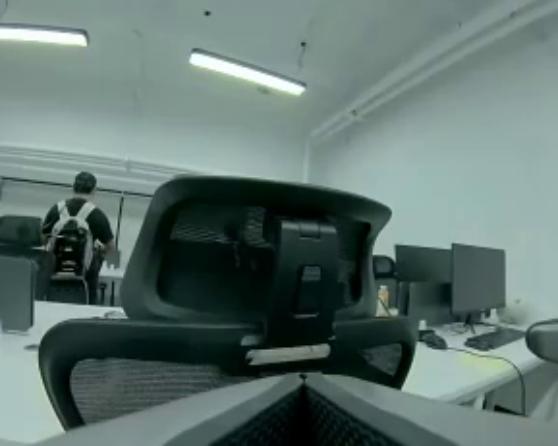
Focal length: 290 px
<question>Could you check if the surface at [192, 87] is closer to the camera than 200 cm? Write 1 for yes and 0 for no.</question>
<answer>0</answer>
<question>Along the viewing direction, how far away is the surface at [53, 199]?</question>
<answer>Looks like 333.8 cm.</answer>
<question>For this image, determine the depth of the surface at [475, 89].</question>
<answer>Depth: 207.1 cm.</answer>
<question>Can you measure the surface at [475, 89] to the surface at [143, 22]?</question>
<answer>Just about 332.2 cm.</answer>
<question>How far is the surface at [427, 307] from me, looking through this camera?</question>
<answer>Estimated at 137.2 cm.</answer>
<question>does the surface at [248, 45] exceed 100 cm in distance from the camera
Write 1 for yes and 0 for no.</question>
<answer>1</answer>
